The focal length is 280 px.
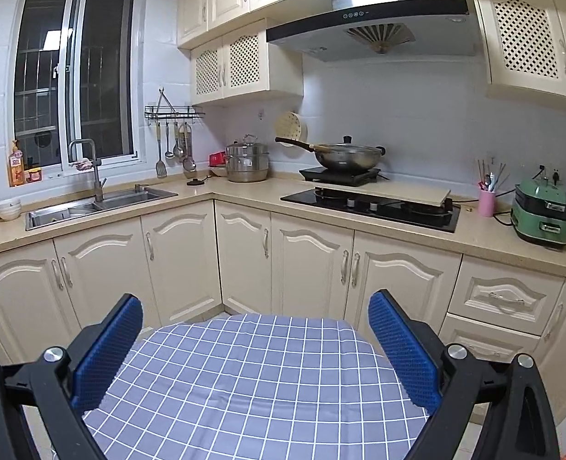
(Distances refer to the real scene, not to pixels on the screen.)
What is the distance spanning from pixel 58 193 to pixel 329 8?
1824 millimetres

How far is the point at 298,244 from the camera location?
1.198m

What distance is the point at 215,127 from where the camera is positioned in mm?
2044

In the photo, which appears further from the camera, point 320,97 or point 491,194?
point 320,97

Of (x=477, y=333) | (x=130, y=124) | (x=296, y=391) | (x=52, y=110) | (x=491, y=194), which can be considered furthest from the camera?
(x=130, y=124)

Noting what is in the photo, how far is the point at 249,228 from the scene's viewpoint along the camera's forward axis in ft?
4.468

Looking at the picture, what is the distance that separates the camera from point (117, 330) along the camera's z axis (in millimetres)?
86

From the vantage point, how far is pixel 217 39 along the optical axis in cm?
151.8

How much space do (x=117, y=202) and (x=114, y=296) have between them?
1.637 feet

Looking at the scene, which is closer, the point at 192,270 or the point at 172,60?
the point at 192,270

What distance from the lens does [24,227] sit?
862 mm

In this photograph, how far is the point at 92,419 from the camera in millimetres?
287

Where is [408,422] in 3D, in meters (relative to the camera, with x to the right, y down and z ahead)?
(0.193, 0.284, 0.318)

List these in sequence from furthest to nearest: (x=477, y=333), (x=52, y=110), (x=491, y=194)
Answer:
(x=52, y=110) → (x=491, y=194) → (x=477, y=333)

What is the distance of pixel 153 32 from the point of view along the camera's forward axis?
4.792 feet

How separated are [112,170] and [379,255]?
160.3cm

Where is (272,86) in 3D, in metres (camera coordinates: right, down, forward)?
(-0.046, -0.775, 1.393)

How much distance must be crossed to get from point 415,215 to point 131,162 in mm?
1678

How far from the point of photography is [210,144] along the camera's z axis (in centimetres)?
204.7

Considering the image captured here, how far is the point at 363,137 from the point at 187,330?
52.28 inches

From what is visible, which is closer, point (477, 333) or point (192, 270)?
point (477, 333)

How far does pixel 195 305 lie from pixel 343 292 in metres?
0.884

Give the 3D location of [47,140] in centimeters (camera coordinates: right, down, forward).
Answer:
(-141.2, -53.0, 120.5)
